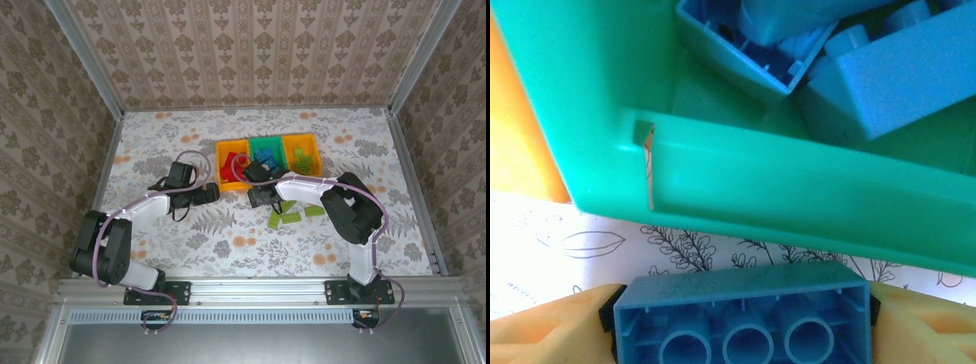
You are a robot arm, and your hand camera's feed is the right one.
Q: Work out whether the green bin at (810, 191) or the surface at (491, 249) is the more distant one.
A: the surface at (491, 249)
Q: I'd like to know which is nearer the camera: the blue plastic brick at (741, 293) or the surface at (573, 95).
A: the surface at (573, 95)
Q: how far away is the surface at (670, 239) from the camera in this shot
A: 9.5 cm
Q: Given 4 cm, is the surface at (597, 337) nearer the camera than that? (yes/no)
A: no
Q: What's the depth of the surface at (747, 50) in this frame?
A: 7.4 cm
